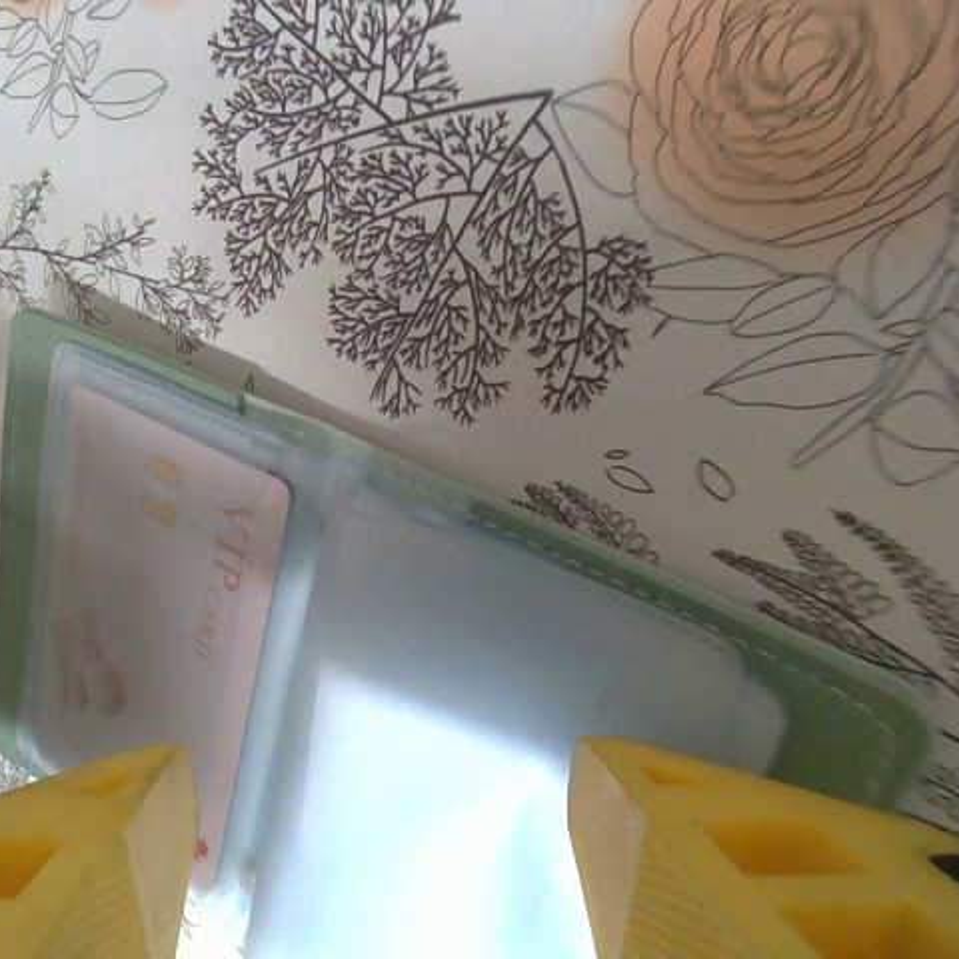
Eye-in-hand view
In terms of the image's left and right, which way does the card holder near column 382, row 700 go to reach the pale pink credit card near column 164, row 524? Return JSON.
Answer: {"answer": "left"}
Moving the pale pink credit card near column 164, row 524 toward the card holder near column 382, row 700: up or down, as seen in the picture? Return JSON.
Answer: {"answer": "down"}
